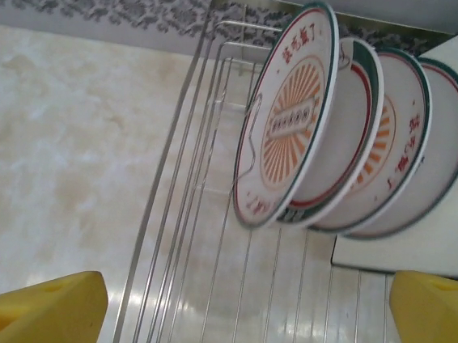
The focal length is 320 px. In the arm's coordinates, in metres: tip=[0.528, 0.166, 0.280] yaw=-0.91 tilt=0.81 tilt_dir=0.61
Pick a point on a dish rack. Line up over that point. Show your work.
Dish rack: at (164, 196)
Going straight down, the gripper lands at: (234, 285)
Error right in the image: about -0.082 m
Error up in the image: about 0.097 m
Image right, in the arm's axes = (cos(yaw), sin(yaw)) = (cos(-0.91), sin(-0.91)) = (0.614, -0.790)
Image up, in the arm's axes = (-sin(yaw), cos(yaw)) = (0.790, 0.614)
Move = error right * image right + error up * image up = -0.082 * (0.614, -0.790) + 0.097 * (0.790, 0.614) = (0.026, 0.124) m
New position = tip + move = (0.528, 0.166) + (0.026, 0.124) = (0.554, 0.290) m
Distance to move = sqrt(0.026^2 + 0.124^2) = 0.127 m
Already lined up (within 0.02 m)? 0.127 >= 0.02, so no
